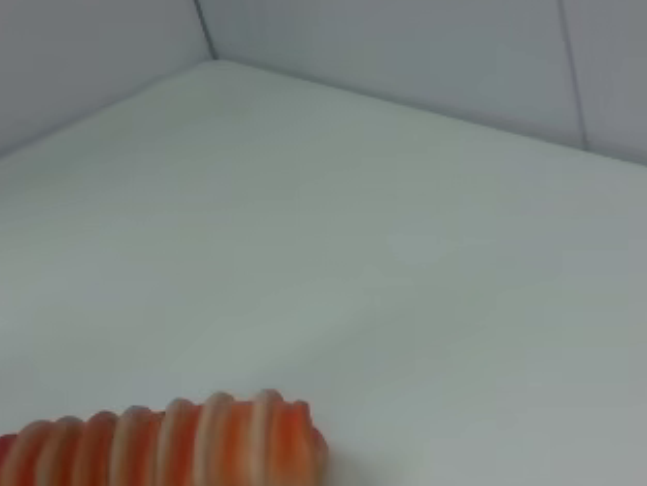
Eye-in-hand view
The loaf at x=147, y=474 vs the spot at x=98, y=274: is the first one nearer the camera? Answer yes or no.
yes

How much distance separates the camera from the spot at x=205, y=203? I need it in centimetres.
75.1 cm, roughly.

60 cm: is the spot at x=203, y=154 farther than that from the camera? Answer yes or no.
yes

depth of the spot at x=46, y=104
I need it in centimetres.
It's about 93.1 cm away.

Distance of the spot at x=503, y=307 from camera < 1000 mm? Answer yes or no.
yes

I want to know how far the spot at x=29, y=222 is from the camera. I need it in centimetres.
Looks like 80.4 cm.

